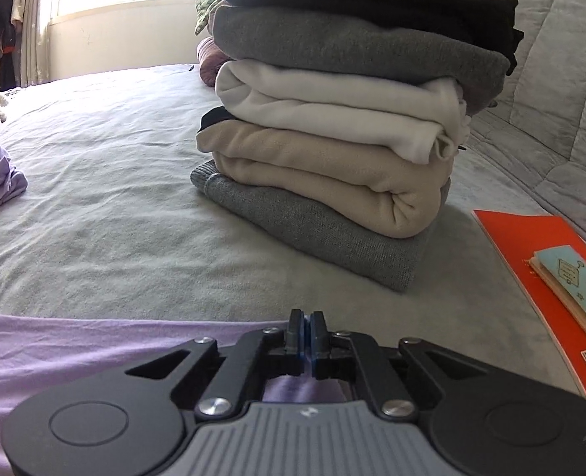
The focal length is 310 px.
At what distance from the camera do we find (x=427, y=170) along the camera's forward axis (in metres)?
0.170

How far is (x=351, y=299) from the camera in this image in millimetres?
187

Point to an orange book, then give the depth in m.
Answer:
(540, 282), 0.209 m

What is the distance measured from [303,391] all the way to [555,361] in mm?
174

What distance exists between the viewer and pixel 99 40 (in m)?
1.704

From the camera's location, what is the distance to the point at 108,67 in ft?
6.099

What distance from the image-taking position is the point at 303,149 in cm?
19.9

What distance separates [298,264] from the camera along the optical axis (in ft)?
0.692

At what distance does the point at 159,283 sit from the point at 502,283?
0.250 meters

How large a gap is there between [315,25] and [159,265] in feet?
0.600

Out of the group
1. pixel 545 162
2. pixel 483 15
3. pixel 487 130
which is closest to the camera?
pixel 483 15

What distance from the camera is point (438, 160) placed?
170 millimetres

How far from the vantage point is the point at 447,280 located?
0.678 feet

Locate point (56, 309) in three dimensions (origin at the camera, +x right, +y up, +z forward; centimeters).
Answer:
(-14.3, -4.2, 14.5)

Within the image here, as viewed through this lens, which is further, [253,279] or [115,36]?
[115,36]

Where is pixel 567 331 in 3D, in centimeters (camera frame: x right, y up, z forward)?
(20.9, -7.2, 16.1)

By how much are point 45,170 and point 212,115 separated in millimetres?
251

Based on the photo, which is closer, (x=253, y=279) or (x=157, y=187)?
(x=253, y=279)
